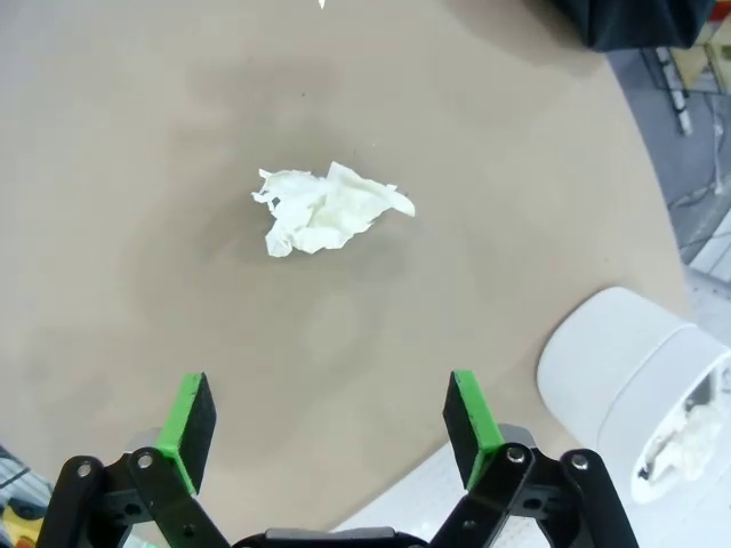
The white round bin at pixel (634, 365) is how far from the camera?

24.0 cm

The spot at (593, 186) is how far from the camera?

29.2 cm

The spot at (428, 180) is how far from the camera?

25.9 cm

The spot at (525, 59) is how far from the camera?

24.5 cm

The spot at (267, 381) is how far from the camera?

28.2 cm

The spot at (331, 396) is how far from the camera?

29.9 cm

